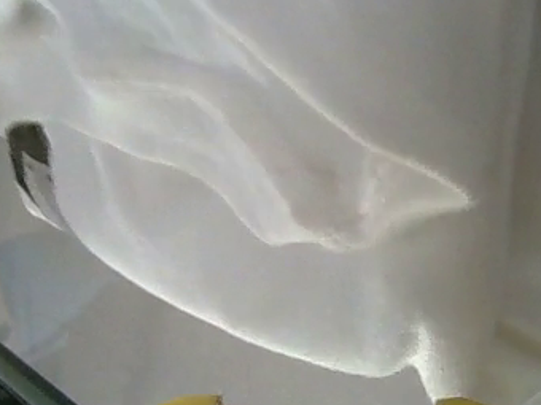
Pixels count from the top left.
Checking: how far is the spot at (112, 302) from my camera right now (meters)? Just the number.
0.261
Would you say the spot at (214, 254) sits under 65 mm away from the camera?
no
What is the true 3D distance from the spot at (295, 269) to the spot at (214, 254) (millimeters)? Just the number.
25
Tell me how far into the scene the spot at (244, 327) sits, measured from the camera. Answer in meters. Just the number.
0.149
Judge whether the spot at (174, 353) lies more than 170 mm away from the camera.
yes
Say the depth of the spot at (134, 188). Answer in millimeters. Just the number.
165
